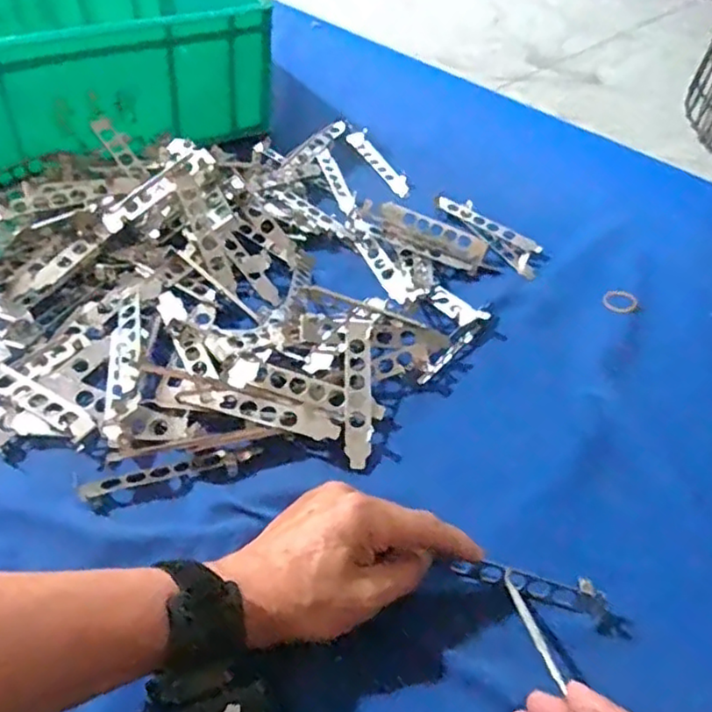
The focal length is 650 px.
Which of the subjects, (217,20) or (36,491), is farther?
(217,20)

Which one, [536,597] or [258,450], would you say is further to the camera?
[258,450]

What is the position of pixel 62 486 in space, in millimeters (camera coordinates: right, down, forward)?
(-193, 86, 428)

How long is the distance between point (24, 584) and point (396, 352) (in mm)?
314

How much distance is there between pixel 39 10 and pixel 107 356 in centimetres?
57.6

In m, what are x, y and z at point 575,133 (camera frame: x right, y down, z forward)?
(0.271, -0.274, 0.805)

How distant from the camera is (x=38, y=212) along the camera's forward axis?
0.566 m

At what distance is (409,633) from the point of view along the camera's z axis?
0.377 m

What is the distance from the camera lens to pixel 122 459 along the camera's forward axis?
0.441m

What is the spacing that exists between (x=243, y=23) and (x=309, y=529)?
1.841ft

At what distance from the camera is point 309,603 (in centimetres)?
33.4

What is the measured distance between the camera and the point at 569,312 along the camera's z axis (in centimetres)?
60.5

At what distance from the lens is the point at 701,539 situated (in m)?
0.443

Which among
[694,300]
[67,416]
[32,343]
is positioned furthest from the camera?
[694,300]

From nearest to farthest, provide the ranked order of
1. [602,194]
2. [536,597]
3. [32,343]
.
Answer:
[536,597], [32,343], [602,194]

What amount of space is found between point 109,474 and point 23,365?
0.126 metres

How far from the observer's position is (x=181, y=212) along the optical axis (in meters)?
0.602

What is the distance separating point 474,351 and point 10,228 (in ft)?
1.343

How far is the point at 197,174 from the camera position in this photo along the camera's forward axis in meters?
0.600

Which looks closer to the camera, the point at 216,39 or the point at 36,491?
the point at 36,491

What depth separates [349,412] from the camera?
1.566 feet

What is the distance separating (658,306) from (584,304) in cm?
7.2

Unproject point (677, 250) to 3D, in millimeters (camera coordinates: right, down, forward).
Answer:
(345, -114, 701)
